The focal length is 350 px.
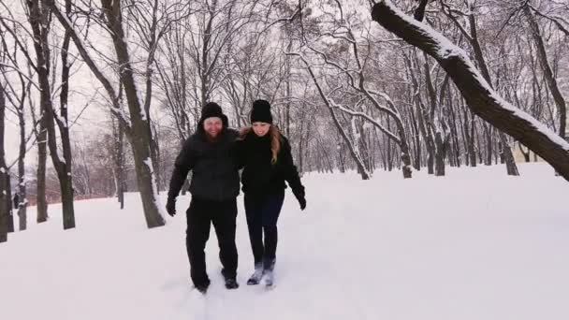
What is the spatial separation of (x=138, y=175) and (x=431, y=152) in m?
17.9

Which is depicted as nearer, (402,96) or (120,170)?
(120,170)

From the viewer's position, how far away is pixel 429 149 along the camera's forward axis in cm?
2086

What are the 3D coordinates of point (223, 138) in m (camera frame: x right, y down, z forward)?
(-0.61, -0.21, 3.48)

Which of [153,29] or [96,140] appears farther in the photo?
[96,140]

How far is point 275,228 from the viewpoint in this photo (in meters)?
3.69

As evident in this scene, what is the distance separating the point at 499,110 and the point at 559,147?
0.80 meters

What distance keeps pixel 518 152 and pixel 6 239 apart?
4418cm

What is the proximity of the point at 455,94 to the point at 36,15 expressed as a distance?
2955 centimetres

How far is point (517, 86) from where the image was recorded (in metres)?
26.4

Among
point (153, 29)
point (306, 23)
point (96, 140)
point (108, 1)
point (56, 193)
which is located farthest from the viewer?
point (56, 193)

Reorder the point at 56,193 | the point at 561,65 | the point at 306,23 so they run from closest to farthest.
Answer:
the point at 306,23, the point at 561,65, the point at 56,193

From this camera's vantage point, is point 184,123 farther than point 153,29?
Yes

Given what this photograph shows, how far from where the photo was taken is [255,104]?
3529 mm

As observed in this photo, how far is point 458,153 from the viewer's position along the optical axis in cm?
2872

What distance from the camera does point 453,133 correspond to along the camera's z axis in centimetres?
2900

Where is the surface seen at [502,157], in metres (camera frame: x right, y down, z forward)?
(18.54, -0.20, 29.95)

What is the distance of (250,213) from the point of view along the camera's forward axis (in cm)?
365

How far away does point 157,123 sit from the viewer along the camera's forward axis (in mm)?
34031

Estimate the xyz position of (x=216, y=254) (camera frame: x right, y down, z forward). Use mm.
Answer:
(-880, 1233, 4562)

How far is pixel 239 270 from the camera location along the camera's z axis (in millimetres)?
3971

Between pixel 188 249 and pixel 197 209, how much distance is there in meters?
0.40

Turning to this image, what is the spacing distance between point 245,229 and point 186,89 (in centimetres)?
1808
